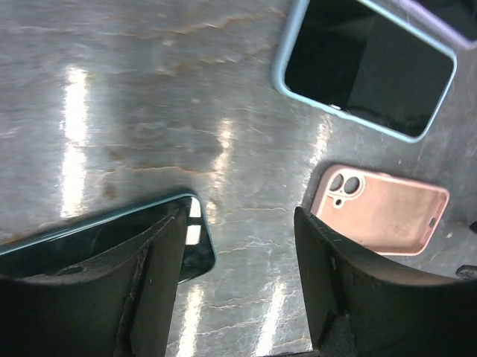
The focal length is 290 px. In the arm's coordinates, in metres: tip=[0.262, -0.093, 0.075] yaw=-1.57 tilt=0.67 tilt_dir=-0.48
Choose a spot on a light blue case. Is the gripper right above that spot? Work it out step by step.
Light blue case: at (292, 31)
Spot straight below the gripper: (208, 180)
Error right in the image ≈ 0.053 m
Error up in the image ≈ 0.097 m
Image right, in the arm's axes = (cos(yaw), sin(yaw)) = (cos(-1.57), sin(-1.57)) = (0.001, -1.000)
Image up, in the arm's axes = (-sin(yaw), cos(yaw)) = (1.000, 0.001)
Move = error right × image right + error up × image up = 0.053 × (0.001, -1.000) + 0.097 × (1.000, 0.001) = (0.097, -0.053) m
Target = tip + move = (0.262, -0.093) + (0.097, -0.053) = (0.359, -0.146) m
Distance to move = √(0.097² + (-0.053)²) = 0.111 m
Lined up (within 0.02 m)? 0.111 ≥ 0.02, so no
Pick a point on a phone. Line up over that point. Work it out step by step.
Phone: at (353, 61)
Spot straight below the gripper: (208, 180)
Error right in the image ≈ 0.102 m
Error up in the image ≈ 0.081 m
Image right, in the arm's axes = (cos(yaw), sin(yaw)) = (cos(-1.57), sin(-1.57)) = (0.001, -1.000)
Image up, in the arm's axes = (-sin(yaw), cos(yaw)) = (1.000, 0.001)
Move = error right × image right + error up × image up = 0.102 × (0.001, -1.000) + 0.081 × (1.000, 0.001) = (0.081, -0.102) m
Target = tip + move = (0.262, -0.093) + (0.081, -0.102) = (0.343, -0.195) m
Distance to move = √(0.081² + (-0.102)²) = 0.130 m
Lined up already (within 0.02 m)? 0.130 ≥ 0.02, so no
